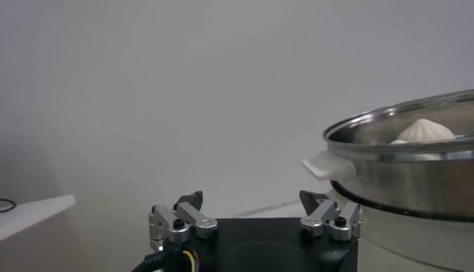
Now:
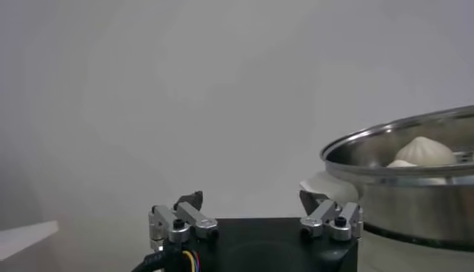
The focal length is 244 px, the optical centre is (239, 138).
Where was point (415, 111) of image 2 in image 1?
[420, 95]
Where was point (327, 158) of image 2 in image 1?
[330, 138]
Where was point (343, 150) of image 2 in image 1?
[346, 131]
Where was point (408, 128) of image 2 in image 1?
[411, 111]
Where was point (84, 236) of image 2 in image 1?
[95, 212]
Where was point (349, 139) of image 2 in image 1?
[352, 121]
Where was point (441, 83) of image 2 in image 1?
[449, 67]
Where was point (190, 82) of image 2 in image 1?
[197, 64]
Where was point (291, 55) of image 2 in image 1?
[297, 37]
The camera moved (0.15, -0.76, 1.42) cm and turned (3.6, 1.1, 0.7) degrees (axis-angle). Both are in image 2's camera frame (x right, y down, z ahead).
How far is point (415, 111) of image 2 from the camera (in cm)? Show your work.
Match in image 1: (420, 95)
Lens distortion: small
Corrected for the turn = (420, 95) rotated by (-3.6, -1.1, -0.7) degrees = (411, 109)
Disparity in x = 411 - 415 = -4 px, too small to triangulate
Depth ~ 61.9 cm
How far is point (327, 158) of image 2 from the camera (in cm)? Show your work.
Match in image 1: (330, 138)
Lens distortion: small
Corrected for the turn = (330, 138) rotated by (-3.6, -1.1, -0.7) degrees = (325, 152)
Disparity in y = 152 - 158 = -6 px, too small to triangulate
Depth ~ 35.6 cm
